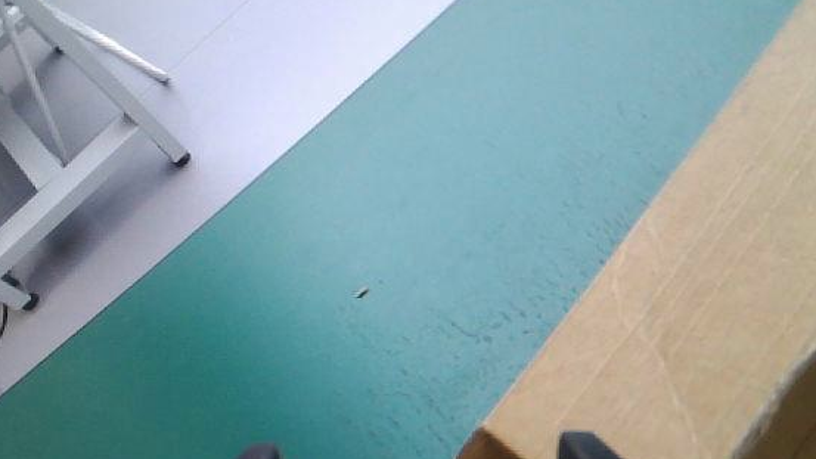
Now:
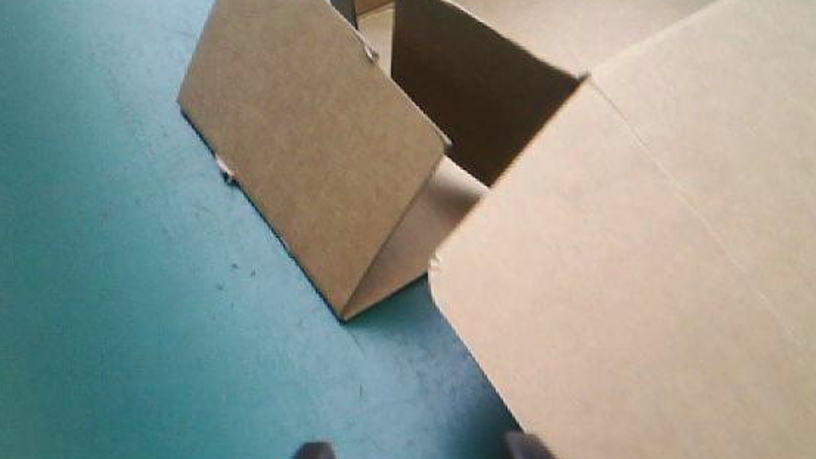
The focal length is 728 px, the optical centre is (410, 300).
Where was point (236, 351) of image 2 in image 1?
out of view
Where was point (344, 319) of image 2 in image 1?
out of view
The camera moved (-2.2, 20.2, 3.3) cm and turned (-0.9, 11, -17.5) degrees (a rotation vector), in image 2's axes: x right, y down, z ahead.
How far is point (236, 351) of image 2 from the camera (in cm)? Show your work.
In image 1: out of view, so can't triangulate
Depth by eye ≈ 33.0 cm
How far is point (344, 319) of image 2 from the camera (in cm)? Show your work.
In image 1: out of view, so can't triangulate
Depth by eye ≈ 33.7 cm
